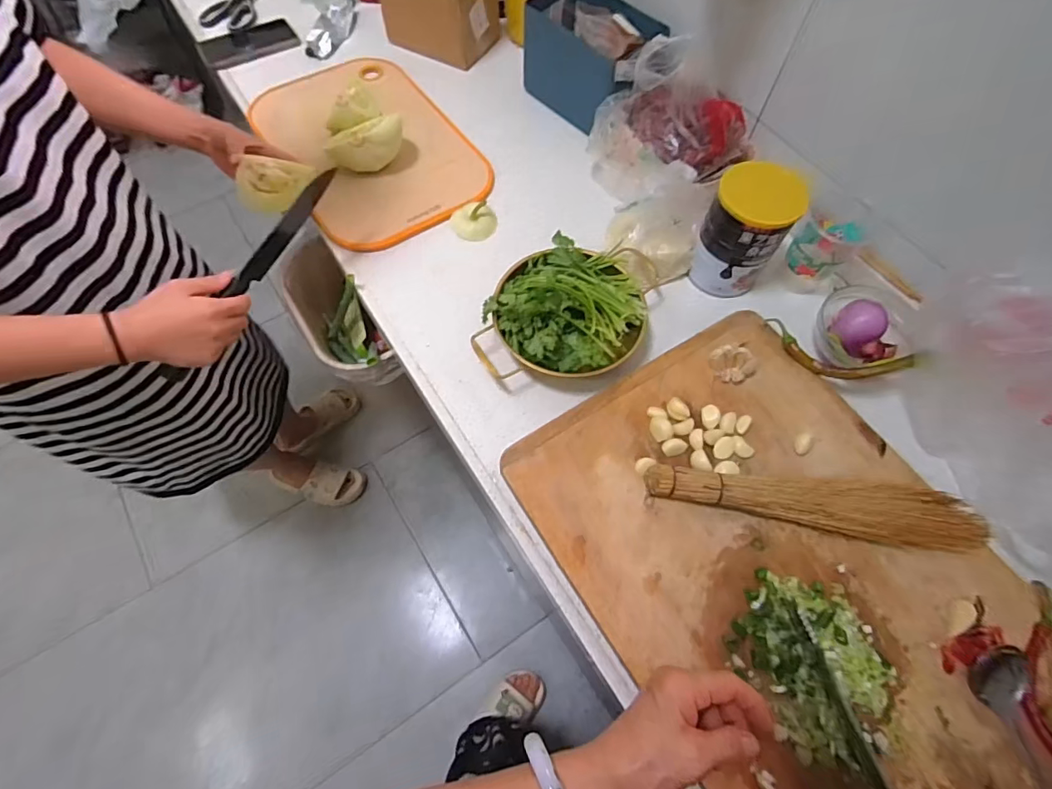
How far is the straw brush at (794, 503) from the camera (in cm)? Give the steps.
Edge pixels: (643, 483), (987, 524)
Actual span parallel to the image plane ≈ 36.6 cm
Span in pixels = √((987 − 643)² + (524 − 483)²) = 346 px
Focal length ≈ 500 px
Depth = focal length × actual span / span in pixels = 500 × 36.6 / 346 = 52.9 cm
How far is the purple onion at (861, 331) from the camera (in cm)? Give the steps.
Edge pixels: (828, 328), (888, 328)
Actual span parallel to the image plane ≈ 7.6 cm
Span in pixels = 888 − 828 = 60 px
Depth = focal length × actual span / span in pixels = 500 × 7.6 / 60 = 63.3 cm
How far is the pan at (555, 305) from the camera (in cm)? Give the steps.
Edge pixels: (482, 307), (648, 307)
Actual span parallel to the image plane ≈ 20.9 cm
Span in pixels = 648 − 482 = 166 px
Depth = focal length × actual span / span in pixels = 500 × 20.9 / 166 = 63.0 cm
